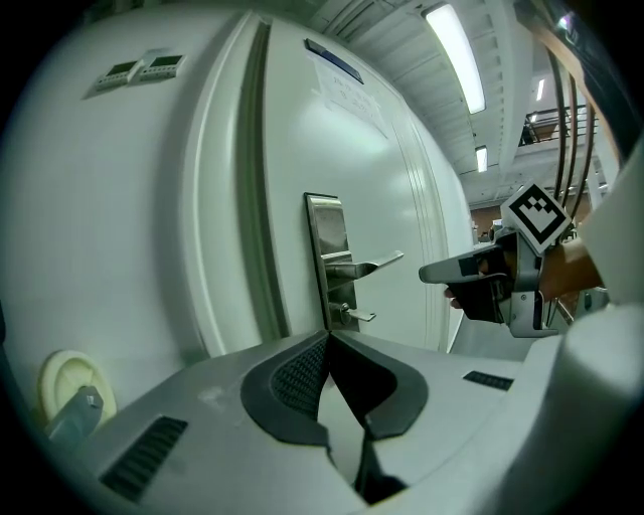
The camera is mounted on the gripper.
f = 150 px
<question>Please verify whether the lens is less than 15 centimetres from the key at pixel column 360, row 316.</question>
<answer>no</answer>
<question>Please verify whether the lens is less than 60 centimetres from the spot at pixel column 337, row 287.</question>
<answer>yes</answer>
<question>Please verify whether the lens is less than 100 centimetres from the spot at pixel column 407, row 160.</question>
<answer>yes</answer>
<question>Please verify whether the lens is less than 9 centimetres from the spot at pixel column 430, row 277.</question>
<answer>no</answer>
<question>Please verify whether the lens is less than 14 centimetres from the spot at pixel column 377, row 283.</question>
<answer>no</answer>
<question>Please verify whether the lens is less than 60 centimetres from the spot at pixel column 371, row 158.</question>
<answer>yes</answer>
